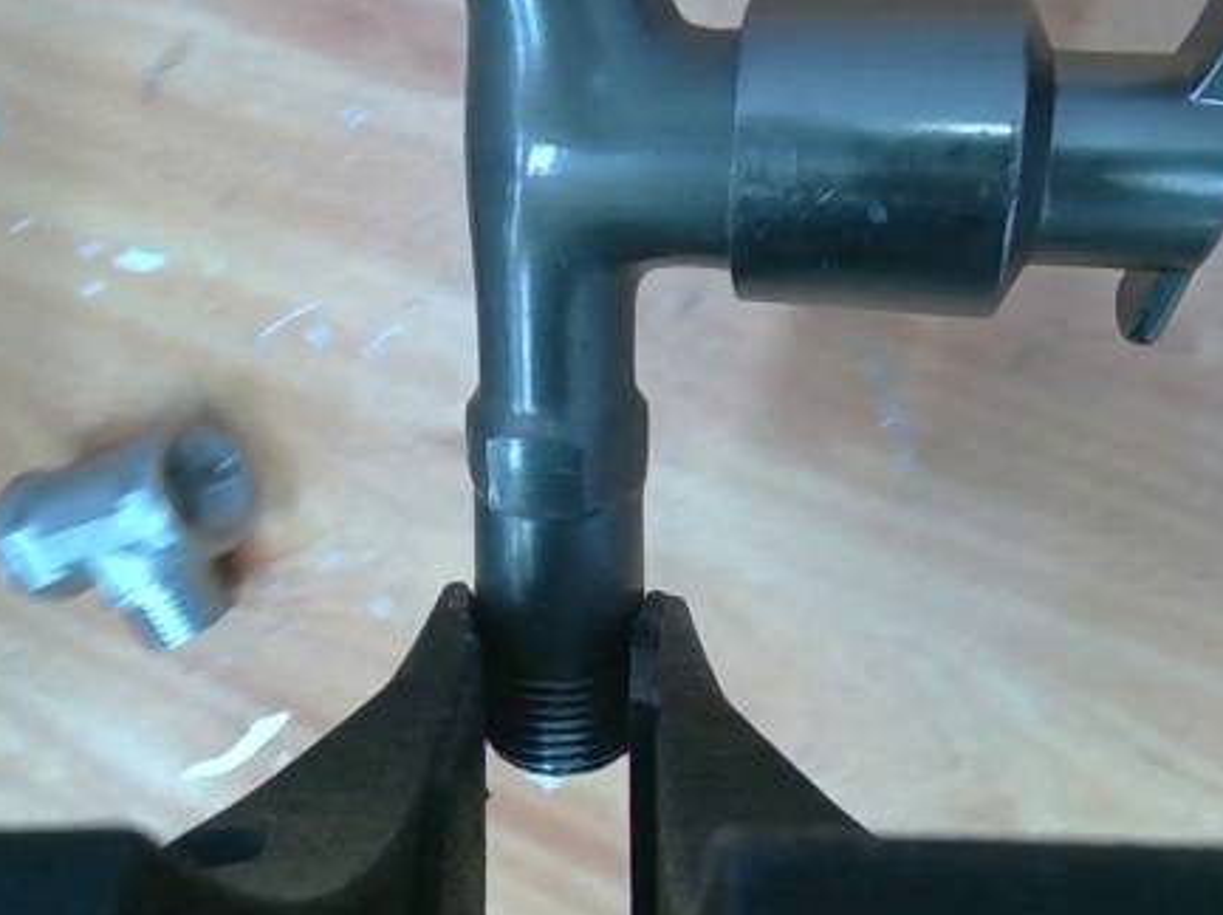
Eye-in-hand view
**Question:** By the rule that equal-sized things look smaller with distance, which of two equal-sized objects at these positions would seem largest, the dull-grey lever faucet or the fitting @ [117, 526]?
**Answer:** The dull-grey lever faucet.

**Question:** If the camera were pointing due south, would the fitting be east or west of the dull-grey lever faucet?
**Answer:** East.

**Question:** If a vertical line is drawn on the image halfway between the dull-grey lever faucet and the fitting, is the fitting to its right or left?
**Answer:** Left.

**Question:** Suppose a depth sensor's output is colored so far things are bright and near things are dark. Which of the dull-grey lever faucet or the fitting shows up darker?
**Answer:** The dull-grey lever faucet.

